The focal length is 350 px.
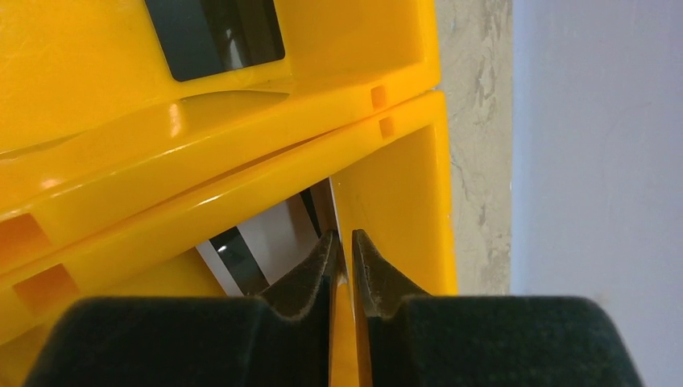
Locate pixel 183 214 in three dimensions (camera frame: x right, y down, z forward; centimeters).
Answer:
(-3.3, 0.3, 7.0)

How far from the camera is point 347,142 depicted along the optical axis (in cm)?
9.8

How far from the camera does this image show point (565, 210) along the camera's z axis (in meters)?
0.393

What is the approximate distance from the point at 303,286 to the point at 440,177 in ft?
0.249

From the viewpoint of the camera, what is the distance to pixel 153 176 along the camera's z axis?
66mm

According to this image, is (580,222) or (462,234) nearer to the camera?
(462,234)

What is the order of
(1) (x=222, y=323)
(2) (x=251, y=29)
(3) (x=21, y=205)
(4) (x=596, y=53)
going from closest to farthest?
(1) (x=222, y=323), (3) (x=21, y=205), (2) (x=251, y=29), (4) (x=596, y=53)

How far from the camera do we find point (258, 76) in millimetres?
157

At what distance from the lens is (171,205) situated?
70 millimetres

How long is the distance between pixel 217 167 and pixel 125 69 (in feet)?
0.264

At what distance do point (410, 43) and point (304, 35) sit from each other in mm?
56

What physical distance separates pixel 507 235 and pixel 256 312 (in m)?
0.423

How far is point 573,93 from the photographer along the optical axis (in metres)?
0.345

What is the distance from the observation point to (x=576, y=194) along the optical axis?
1.242ft

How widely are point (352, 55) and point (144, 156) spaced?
95 mm

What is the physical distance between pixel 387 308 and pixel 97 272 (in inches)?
2.10

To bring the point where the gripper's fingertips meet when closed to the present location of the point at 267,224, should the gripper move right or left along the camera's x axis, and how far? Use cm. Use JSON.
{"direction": "left", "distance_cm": 3.6}

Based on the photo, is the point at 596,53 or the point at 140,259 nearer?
the point at 140,259

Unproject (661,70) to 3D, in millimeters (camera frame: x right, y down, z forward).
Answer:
(265, -109, 292)

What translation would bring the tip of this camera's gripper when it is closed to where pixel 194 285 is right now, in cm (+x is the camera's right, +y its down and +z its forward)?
(-6.5, 2.2, 0.1)

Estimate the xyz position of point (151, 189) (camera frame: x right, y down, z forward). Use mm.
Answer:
(-38, -2, 66)

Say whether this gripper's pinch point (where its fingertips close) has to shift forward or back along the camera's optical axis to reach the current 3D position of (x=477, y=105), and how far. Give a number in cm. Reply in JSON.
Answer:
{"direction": "forward", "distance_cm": 15.6}

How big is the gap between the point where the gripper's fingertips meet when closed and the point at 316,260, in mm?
46

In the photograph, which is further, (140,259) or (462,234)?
(462,234)

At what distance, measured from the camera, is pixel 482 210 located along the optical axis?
1.152 feet

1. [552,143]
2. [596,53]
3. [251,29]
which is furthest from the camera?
[552,143]

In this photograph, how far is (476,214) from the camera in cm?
34.2
